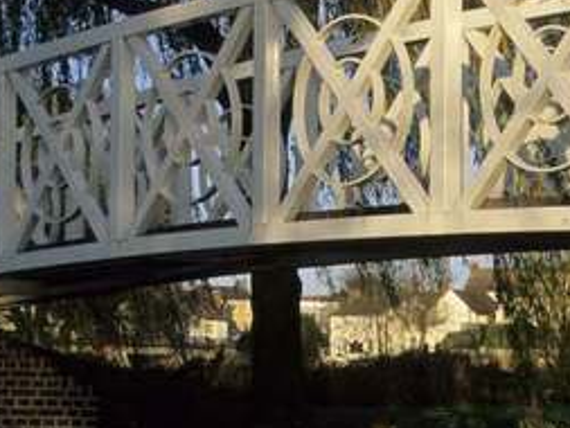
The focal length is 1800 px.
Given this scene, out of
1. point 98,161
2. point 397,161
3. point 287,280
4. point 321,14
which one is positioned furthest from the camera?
point 287,280

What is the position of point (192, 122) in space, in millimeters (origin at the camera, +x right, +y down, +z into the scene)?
(-552, -544, 10732)

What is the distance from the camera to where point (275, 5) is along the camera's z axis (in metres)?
10.3

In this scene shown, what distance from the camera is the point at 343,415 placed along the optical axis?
20876 mm

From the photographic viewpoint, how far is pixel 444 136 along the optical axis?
9.20 m

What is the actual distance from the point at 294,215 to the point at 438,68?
49.7 inches

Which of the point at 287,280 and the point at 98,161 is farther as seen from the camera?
the point at 287,280

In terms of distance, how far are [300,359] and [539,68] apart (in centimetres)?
1111

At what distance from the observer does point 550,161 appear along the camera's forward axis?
12.3 metres

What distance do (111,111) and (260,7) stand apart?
173cm

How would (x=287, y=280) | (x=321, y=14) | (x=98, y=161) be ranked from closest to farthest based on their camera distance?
(x=98, y=161) → (x=321, y=14) → (x=287, y=280)

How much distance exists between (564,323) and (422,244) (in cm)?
543

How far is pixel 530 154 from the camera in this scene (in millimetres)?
12296

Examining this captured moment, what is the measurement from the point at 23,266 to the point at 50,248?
0.86 feet

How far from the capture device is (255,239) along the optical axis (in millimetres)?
10273

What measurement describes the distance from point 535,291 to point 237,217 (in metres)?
5.33

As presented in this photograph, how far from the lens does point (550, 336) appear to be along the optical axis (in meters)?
15.7

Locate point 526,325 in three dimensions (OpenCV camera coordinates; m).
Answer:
(2.05, 0.95, 15.33)

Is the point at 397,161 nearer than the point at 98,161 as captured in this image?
Yes

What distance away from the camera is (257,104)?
10281 mm

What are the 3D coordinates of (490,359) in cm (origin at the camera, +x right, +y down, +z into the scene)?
(270, 191, 2362)

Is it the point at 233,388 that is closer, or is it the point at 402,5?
the point at 402,5

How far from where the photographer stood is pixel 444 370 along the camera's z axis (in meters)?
23.2
